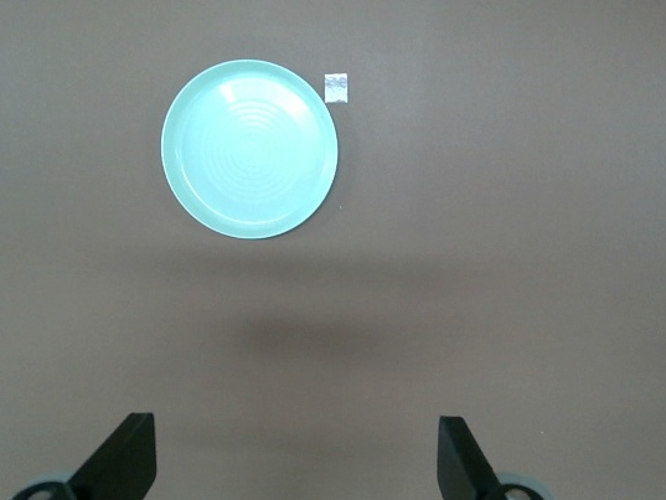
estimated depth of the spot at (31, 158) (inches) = 20.2
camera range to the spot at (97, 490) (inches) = 4.5
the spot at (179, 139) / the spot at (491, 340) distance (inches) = 16.4
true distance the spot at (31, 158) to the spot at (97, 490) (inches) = 19.9
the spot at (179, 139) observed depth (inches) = 19.9
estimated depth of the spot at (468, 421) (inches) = 22.7
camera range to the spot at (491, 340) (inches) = 22.0
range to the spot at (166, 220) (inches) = 20.7
